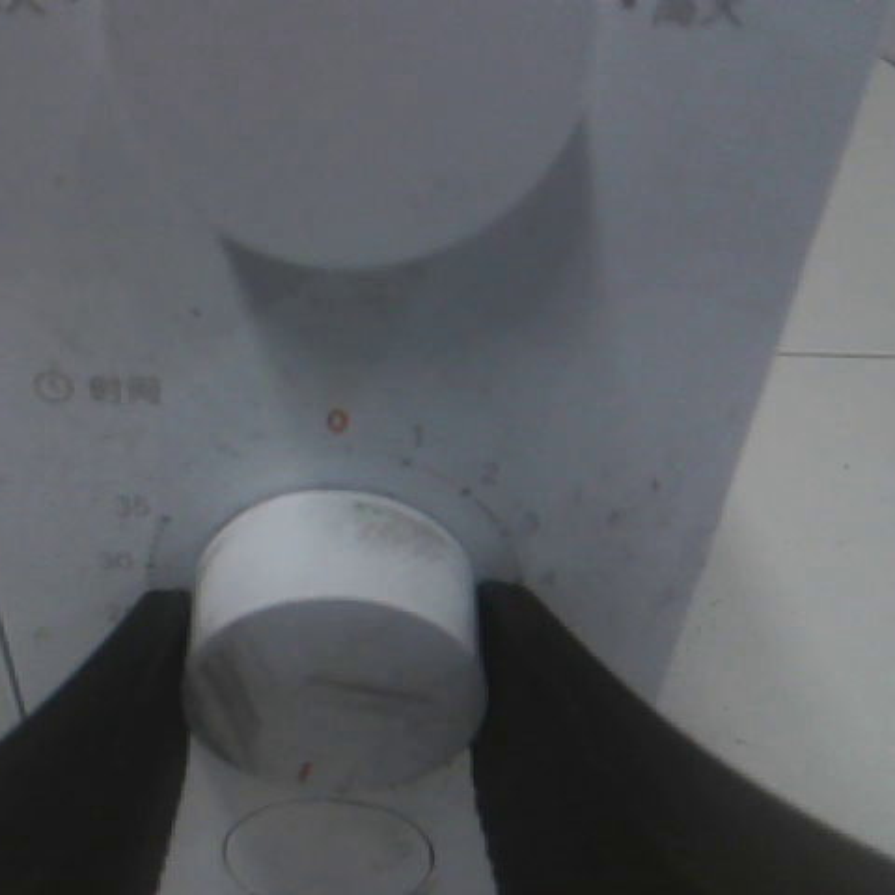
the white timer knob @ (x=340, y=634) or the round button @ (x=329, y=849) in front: the white timer knob
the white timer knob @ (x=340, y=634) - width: 3.3 cm
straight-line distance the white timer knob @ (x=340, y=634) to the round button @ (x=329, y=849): 7.1 cm
